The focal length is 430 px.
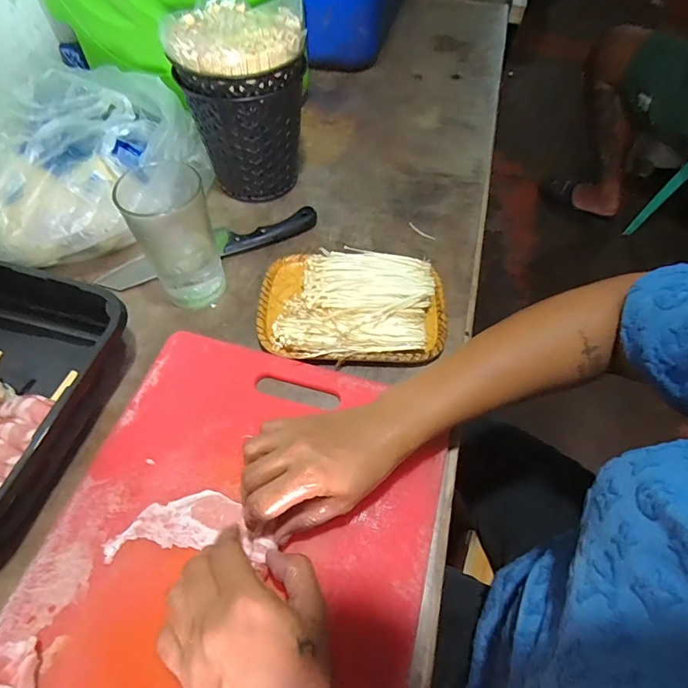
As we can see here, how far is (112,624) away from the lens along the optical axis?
290mm

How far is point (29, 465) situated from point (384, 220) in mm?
428

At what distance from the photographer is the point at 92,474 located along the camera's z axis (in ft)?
1.124

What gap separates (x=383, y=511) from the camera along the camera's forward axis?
13.15 inches

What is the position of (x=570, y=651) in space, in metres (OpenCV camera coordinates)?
(0.118, 0.161, 0.227)

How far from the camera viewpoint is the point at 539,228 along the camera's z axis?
169.7 cm

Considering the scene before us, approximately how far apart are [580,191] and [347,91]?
1256mm

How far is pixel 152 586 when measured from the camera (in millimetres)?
301

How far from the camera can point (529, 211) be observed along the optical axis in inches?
63.14

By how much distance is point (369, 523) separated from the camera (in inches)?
12.92

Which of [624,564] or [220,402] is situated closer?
[624,564]

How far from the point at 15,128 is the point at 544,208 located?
1614 mm

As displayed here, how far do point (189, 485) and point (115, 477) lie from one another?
2.35 inches

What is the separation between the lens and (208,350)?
408mm

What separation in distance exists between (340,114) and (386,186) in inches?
6.35

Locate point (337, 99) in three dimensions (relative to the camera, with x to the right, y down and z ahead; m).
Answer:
(-0.011, -0.365, 0.648)

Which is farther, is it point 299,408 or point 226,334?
point 226,334

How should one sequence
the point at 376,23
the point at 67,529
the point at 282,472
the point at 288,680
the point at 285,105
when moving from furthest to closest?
the point at 376,23
the point at 285,105
the point at 67,529
the point at 282,472
the point at 288,680

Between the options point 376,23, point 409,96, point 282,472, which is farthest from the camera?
point 376,23

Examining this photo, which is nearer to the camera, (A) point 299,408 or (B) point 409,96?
(A) point 299,408

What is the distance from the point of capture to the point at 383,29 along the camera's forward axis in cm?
76.7

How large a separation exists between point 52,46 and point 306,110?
0.342 meters

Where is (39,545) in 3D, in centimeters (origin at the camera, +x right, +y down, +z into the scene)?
(-22.8, 15.1, 32.1)
